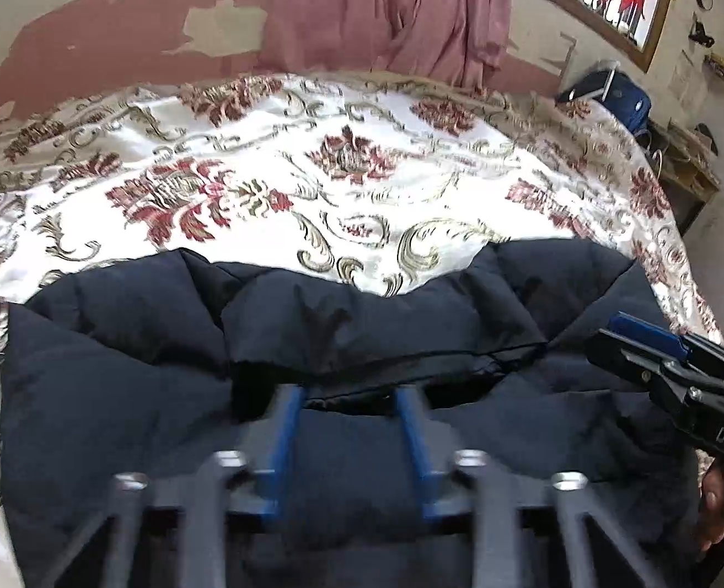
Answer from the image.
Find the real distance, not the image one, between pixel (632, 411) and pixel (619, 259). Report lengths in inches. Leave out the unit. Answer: 6
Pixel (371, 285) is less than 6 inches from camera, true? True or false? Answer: False.
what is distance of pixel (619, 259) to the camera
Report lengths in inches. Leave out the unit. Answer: 10
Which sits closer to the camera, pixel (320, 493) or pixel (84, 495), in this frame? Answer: pixel (84, 495)
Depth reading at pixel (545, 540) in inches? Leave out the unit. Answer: 2
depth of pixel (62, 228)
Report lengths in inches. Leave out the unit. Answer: 9
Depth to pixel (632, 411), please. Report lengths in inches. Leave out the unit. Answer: 7
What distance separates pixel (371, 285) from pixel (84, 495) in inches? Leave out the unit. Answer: 11
